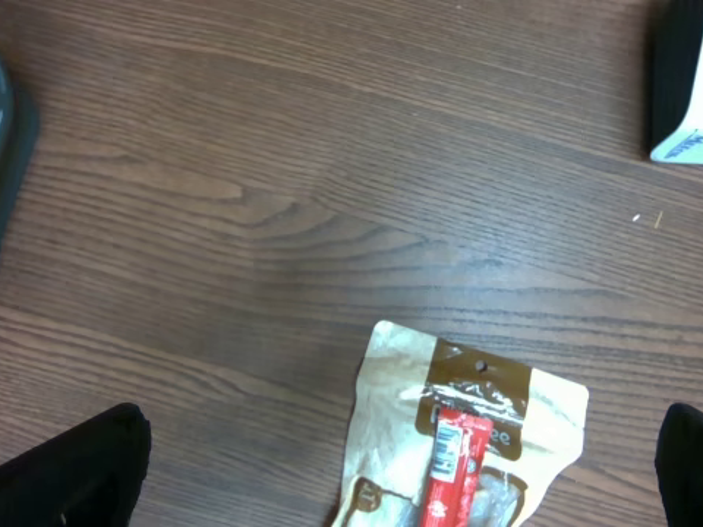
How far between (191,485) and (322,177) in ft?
0.756

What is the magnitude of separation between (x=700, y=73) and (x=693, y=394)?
214mm

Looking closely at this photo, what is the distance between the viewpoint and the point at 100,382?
0.344m

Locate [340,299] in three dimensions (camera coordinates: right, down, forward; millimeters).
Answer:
(-7, 25, 333)

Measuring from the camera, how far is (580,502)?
31.4 cm

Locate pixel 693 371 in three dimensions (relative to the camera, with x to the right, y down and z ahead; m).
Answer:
(0.241, 0.076, 0.312)

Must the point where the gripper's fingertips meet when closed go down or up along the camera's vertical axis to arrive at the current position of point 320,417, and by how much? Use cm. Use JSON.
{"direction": "down", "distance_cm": 7.2}

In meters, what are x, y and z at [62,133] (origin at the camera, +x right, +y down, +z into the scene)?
(-0.203, -0.091, 0.354)

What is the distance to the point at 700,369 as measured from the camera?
12.25 inches

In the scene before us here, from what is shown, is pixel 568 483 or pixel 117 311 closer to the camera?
pixel 568 483

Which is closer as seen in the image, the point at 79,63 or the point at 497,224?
the point at 497,224

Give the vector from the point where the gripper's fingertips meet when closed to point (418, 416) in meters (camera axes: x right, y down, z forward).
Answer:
(0.035, 0.064, 0.207)

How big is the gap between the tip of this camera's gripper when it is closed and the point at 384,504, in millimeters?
244

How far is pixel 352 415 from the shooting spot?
32.6 cm

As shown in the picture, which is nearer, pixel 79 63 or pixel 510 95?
pixel 510 95

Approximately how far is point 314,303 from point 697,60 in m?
0.280

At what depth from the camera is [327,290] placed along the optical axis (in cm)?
33.4

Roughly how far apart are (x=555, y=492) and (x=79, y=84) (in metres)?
0.441

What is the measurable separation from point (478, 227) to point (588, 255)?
0.080 meters

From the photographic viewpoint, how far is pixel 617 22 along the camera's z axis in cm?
32.6

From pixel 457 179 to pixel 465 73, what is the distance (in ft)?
0.251

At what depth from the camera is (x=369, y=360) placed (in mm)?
326

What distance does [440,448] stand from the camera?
290 millimetres

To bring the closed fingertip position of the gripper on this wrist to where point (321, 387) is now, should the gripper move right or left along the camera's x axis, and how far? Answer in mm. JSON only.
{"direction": "left", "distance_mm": 28}

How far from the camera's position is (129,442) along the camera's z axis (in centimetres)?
9.1
